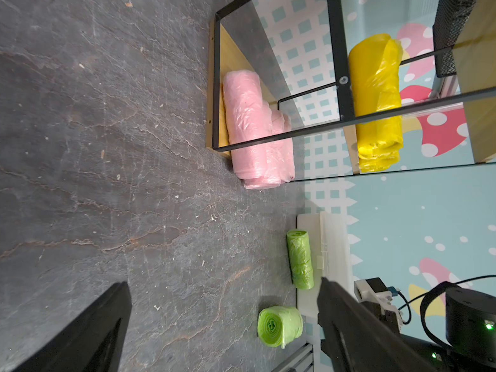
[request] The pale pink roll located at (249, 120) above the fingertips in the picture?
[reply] yes
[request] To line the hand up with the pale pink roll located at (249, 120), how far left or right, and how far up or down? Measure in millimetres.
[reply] right by 39 and up by 19
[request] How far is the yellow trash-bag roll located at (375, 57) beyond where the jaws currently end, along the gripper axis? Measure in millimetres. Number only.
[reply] 224
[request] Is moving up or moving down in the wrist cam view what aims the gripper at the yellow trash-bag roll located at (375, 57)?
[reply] up
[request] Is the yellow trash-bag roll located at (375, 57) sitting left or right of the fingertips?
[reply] right
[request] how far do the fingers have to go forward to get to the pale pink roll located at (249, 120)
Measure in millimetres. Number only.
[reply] 237
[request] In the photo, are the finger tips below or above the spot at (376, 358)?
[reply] above
